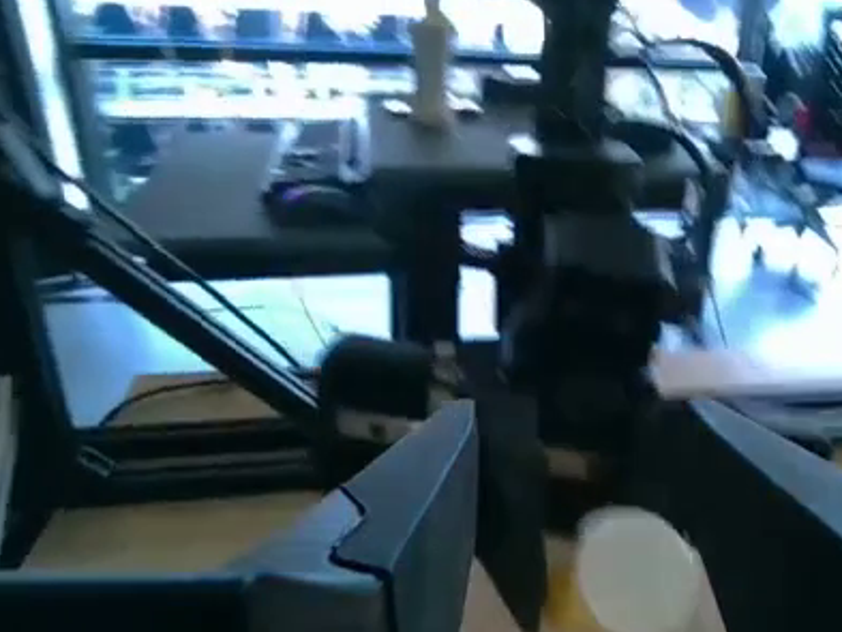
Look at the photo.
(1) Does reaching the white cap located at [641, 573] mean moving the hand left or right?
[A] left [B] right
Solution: [B]
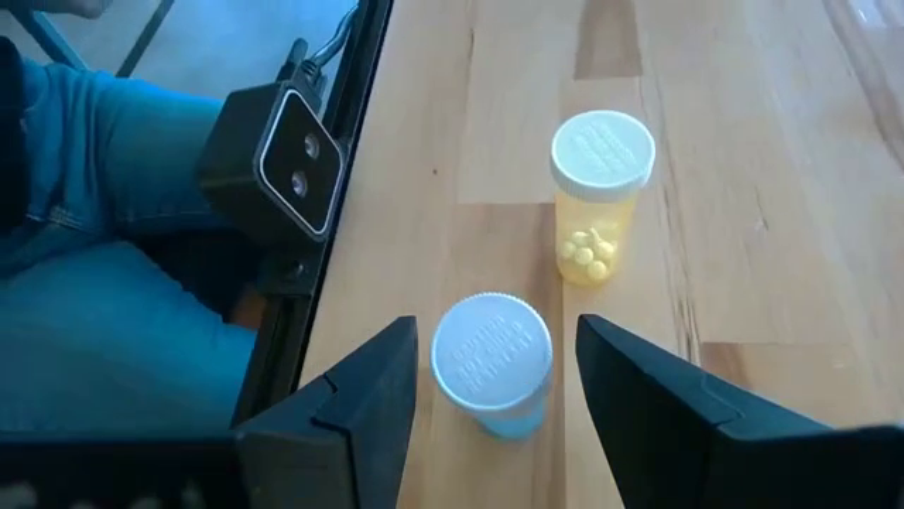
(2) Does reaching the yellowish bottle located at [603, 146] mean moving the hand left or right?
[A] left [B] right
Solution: [B]
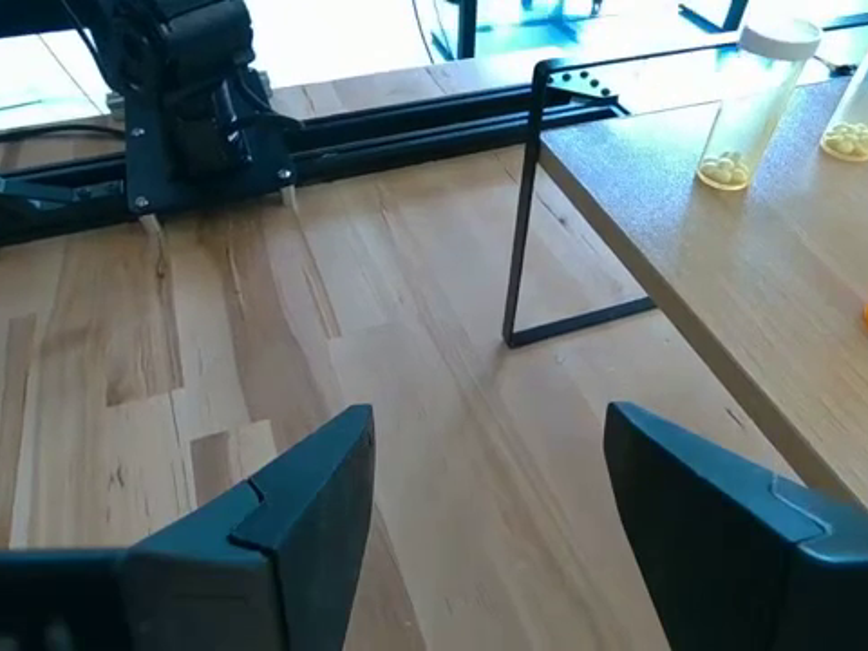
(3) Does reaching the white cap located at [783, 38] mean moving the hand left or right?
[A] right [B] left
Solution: [A]
